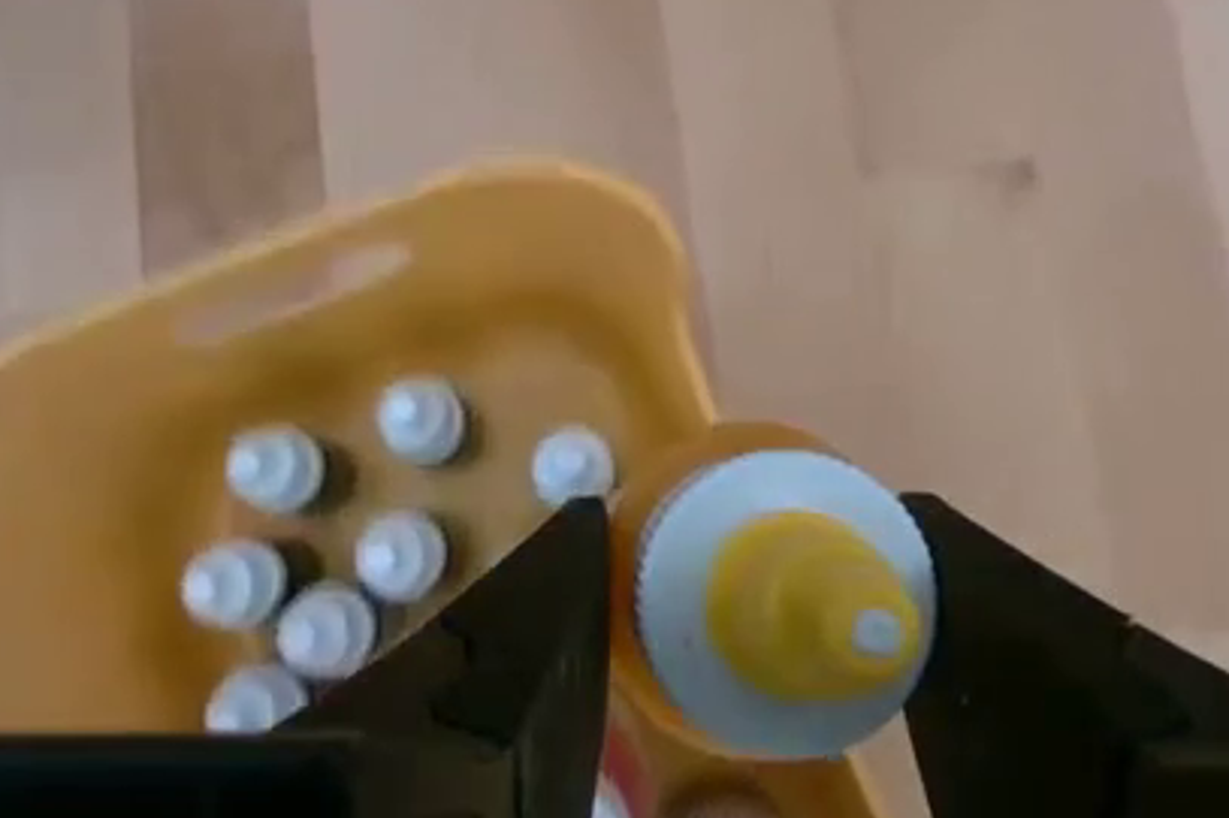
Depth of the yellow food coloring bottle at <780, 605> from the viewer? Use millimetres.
80mm.

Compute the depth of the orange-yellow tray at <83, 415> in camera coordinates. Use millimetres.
182mm.

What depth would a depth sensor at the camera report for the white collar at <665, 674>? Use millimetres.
86mm.

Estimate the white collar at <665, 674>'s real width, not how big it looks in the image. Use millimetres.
26mm.

